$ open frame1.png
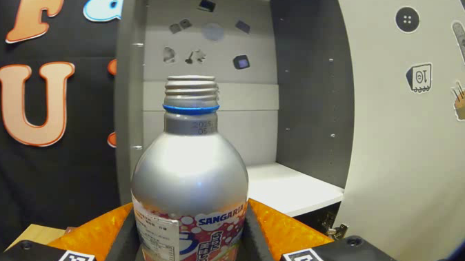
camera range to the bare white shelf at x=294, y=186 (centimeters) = 39.5
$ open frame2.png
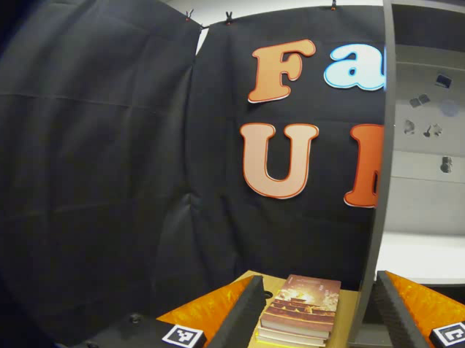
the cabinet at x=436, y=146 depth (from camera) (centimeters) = 39.7
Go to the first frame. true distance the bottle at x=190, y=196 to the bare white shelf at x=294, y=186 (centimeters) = 34.5
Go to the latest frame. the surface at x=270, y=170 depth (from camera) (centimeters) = 84.9
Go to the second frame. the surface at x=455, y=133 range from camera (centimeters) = 36.2
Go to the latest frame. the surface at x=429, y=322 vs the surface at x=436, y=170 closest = surface at x=429, y=322
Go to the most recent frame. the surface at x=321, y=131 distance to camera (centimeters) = 72.4
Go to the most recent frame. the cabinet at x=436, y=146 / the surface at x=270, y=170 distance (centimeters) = 57.0
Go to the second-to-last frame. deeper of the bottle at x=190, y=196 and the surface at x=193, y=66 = surface at x=193, y=66
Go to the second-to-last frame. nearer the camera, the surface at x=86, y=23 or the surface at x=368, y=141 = surface at x=368, y=141
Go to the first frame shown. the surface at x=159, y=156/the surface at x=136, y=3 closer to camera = surface at x=159, y=156
